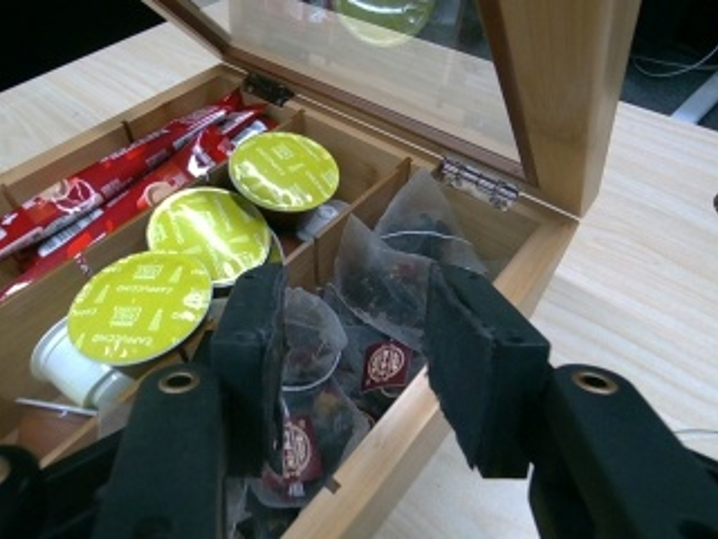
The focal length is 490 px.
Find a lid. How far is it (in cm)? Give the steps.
Pixel: (140, 304)
Edges: (73, 341), (208, 273)
Span in the image = sqrt((208 - 73)**2 + (341 - 273)**2) = 151 px
Physical span ~ 5.2 cm
Depth = focal length * physical span / span in the image = 490 * 5.2 / 151 = 16.9 cm
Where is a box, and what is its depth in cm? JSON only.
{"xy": [391, 99], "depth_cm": 22.6}
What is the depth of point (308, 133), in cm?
27.0
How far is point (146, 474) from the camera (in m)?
0.052
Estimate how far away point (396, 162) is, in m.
0.240
